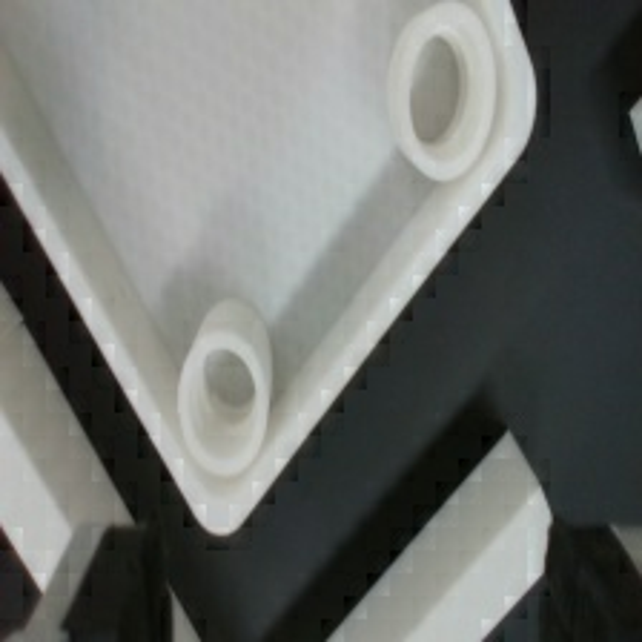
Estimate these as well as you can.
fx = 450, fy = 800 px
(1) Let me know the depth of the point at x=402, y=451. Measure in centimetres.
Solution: 20.4 cm
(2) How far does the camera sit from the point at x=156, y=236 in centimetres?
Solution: 18.2 cm
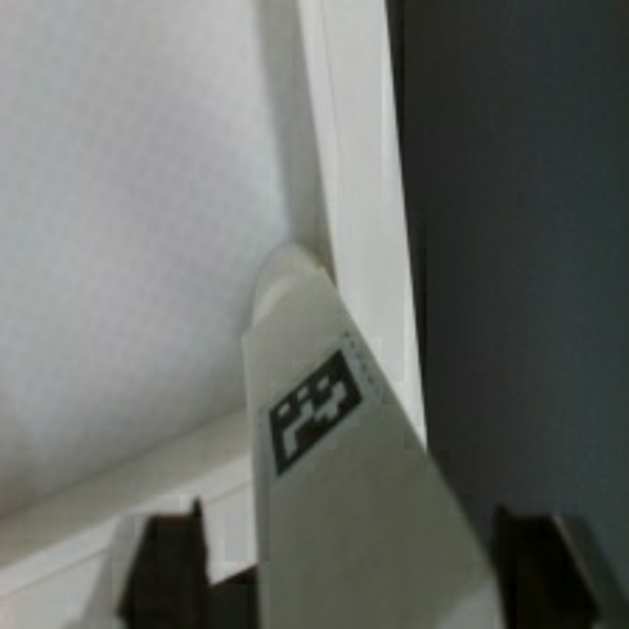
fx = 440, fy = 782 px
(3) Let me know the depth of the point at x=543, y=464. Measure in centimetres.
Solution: 22.0 cm
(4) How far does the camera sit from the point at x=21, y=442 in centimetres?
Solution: 18.8 cm
